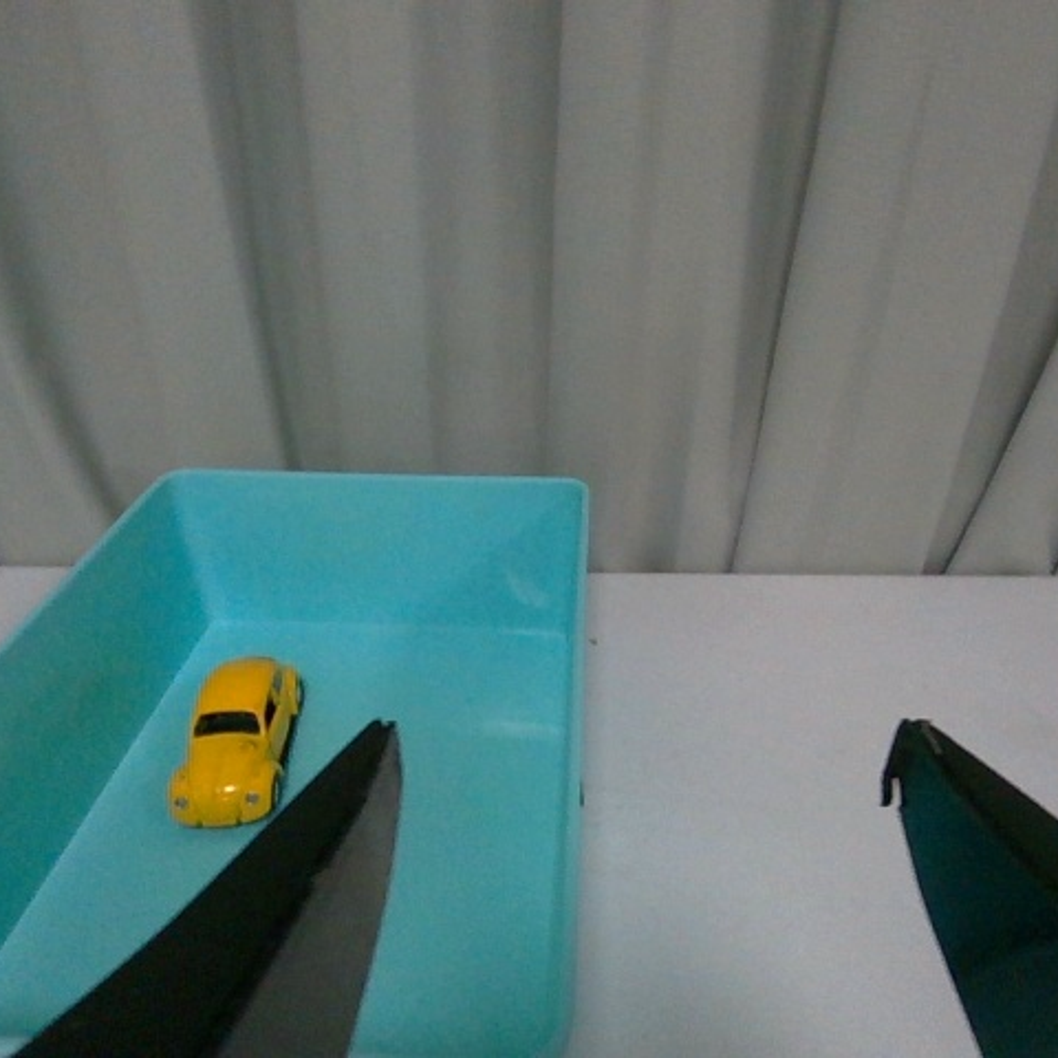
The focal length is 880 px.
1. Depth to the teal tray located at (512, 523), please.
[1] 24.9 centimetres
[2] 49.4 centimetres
2
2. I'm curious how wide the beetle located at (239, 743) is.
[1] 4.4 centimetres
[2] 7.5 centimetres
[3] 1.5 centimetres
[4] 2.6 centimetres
1
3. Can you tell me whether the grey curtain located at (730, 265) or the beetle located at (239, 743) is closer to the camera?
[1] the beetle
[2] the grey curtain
1
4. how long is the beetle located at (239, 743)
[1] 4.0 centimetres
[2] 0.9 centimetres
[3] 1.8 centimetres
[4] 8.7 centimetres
4
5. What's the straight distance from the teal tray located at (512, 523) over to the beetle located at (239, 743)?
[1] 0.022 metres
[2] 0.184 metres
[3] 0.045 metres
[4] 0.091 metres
2
